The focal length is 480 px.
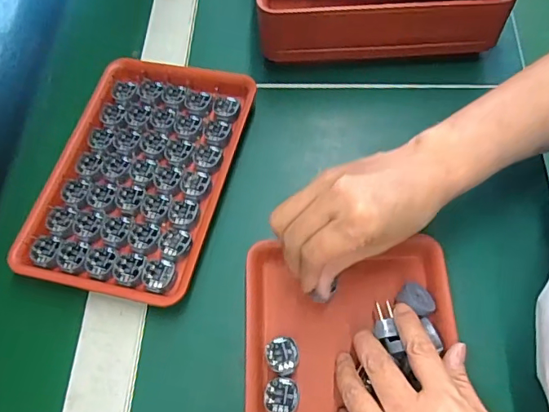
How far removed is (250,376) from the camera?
0.349 metres

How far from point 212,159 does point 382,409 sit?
26.0 cm

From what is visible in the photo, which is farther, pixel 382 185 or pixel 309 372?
pixel 309 372

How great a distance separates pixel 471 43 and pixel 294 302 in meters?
0.309

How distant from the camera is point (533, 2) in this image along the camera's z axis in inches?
61.66

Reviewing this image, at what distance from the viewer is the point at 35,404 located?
1.014 metres

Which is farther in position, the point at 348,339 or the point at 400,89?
the point at 400,89

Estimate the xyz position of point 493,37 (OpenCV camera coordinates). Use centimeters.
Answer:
(21.2, -16.2, 46.9)

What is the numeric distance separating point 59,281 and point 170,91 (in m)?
0.211

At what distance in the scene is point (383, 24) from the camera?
0.451 metres

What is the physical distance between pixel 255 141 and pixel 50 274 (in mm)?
214

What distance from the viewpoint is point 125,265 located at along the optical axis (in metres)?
0.402

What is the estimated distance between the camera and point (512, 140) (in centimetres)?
34.7

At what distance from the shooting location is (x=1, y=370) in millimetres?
961

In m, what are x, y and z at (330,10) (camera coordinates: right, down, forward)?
(0.051, -0.175, 0.439)

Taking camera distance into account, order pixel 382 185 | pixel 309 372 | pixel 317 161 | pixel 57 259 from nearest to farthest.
pixel 382 185 < pixel 309 372 < pixel 57 259 < pixel 317 161

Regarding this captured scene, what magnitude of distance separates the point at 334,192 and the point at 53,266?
0.825 feet

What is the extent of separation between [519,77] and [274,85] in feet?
0.752

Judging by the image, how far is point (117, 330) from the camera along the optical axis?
0.389 meters

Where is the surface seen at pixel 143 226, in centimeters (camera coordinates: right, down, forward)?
(-11.3, 1.8, 41.9)

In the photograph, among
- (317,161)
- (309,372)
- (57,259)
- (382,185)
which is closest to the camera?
(382,185)

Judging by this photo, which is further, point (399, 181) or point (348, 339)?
point (348, 339)

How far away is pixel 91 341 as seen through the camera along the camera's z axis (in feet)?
1.267
